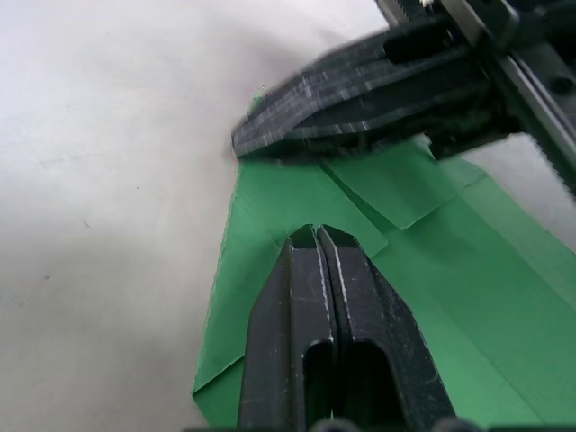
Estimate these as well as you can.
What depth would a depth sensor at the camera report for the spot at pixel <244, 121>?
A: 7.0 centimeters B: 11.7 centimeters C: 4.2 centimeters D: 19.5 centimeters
B: 11.7 centimeters
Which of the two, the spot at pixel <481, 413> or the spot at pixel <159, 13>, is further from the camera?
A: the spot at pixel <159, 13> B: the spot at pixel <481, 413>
A: the spot at pixel <159, 13>
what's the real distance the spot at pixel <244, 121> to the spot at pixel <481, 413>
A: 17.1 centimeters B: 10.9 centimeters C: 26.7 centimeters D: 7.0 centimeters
B: 10.9 centimeters
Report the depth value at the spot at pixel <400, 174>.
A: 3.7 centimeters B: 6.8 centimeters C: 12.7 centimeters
C: 12.7 centimeters
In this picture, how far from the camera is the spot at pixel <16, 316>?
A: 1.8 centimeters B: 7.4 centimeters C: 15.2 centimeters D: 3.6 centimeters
B: 7.4 centimeters
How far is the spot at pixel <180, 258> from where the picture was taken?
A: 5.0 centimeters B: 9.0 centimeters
B: 9.0 centimeters
